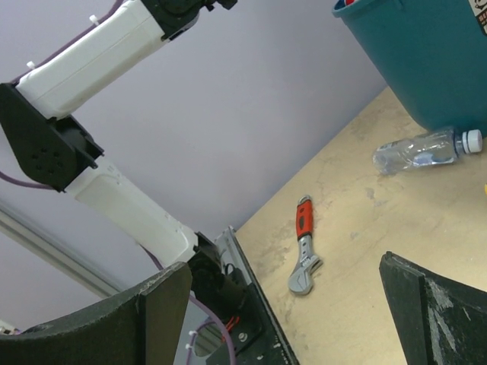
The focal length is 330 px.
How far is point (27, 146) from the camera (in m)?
0.381
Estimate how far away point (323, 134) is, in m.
0.880
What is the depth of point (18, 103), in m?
0.363
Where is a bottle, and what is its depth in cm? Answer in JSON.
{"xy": [437, 147], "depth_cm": 48.3}
